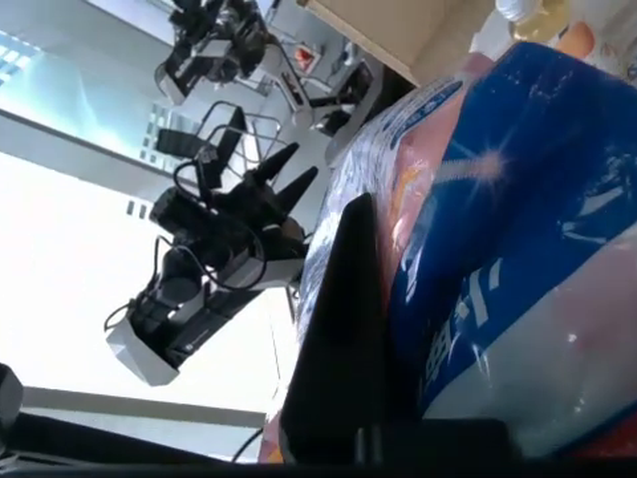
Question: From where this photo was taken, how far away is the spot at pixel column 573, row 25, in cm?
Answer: 42.0 cm.

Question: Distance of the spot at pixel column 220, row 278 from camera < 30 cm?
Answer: No.

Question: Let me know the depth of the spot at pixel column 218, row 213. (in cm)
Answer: 60.1 cm.

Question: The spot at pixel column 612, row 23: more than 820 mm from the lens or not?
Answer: No.

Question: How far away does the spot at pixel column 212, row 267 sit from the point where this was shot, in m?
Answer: 0.608 m.

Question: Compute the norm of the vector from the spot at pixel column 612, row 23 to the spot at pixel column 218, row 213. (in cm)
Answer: 54.9 cm.

